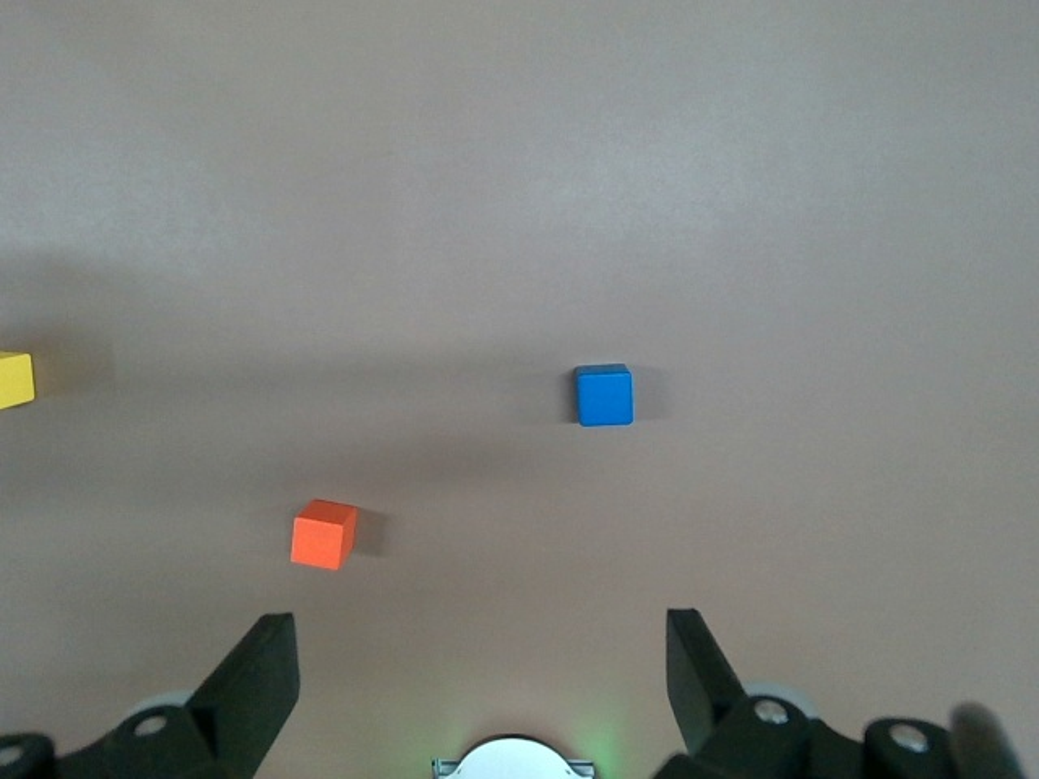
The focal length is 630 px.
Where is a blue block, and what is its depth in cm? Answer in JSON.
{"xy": [604, 385], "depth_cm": 57.7}
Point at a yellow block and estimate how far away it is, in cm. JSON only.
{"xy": [17, 365], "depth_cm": 63.1}
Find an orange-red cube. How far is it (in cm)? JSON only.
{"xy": [322, 528], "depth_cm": 61.9}
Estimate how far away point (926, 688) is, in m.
0.680
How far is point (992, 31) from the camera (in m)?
0.542
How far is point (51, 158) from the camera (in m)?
0.604
